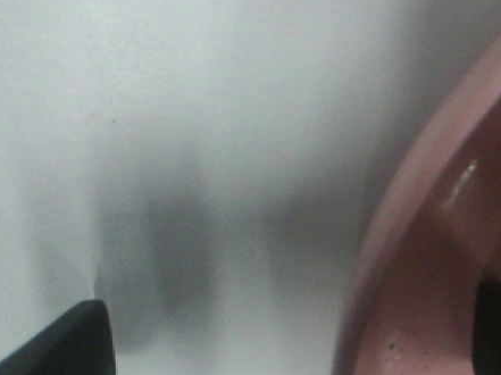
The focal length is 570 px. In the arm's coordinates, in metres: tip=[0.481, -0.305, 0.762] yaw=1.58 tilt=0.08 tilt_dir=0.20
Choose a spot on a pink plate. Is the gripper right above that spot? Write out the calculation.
Pink plate: at (377, 251)
Where the gripper would land: (285, 313)
Offset right in the image ≈ 0.017 m
Offset up in the image ≈ 0.020 m
Image right, in the arm's axes = (cos(yaw), sin(yaw)) = (cos(1.58), sin(1.58)) = (-0.009, 1.000)
Image up, in the arm's axes = (-sin(yaw), cos(yaw)) = (-1.000, -0.009)
Move = offset right · image right + offset up · image up = 0.017 · (-0.009, 1.000) + 0.020 · (-1.000, -0.009) = (-0.020, 0.017) m
Goal = tip + move = (0.481, -0.305) + (-0.020, 0.017) = (0.461, -0.288) m
Length of the move = √((-0.020)² + 0.017²) = 0.026 m
Lined up (within 0.02 m)? 0.026 ≥ 0.02, so no
